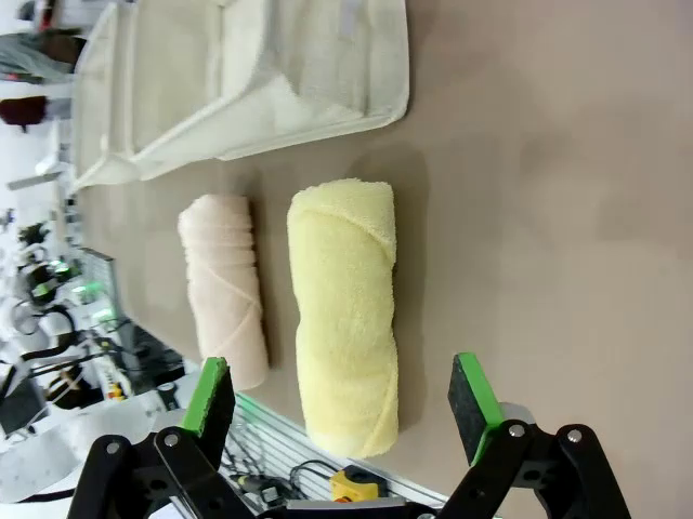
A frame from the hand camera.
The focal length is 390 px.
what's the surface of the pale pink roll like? it has soft ridges running across it.
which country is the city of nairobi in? kenya
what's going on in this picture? a robot gripper with green-tipped fingers is over a tan tabletop holding two rolled-up towels and a cream fabric bin, with a cluttered workspace in the background.
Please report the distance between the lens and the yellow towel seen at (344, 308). 26.6 cm
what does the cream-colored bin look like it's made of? fabric, maybe canvas
